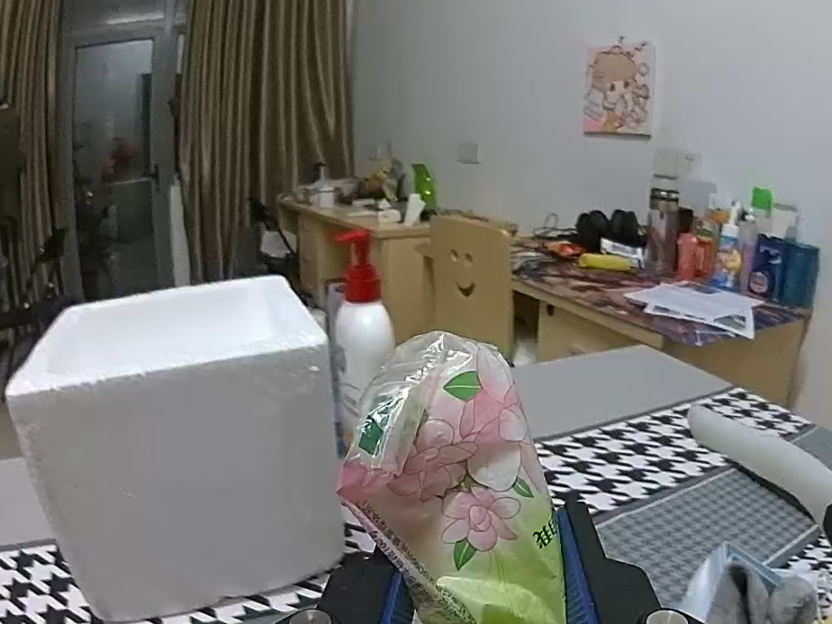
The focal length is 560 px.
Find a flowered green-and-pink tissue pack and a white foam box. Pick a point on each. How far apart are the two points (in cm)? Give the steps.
Flowered green-and-pink tissue pack: pixel (473, 504), depth ≈ 10.3 cm
White foam box: pixel (176, 432), depth ≈ 24.8 cm
Gap across the image ≈ 15.4 cm
Depth gap = 24.8 - 10.3 = 14.5 cm
Straight-line distance = sqrt(gap across the image^2 + depth gap^2) = sqrt(15.4^2 + 14.5^2) = 21.2 cm
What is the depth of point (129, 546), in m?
0.254
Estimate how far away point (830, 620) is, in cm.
27.9
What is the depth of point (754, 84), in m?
1.161
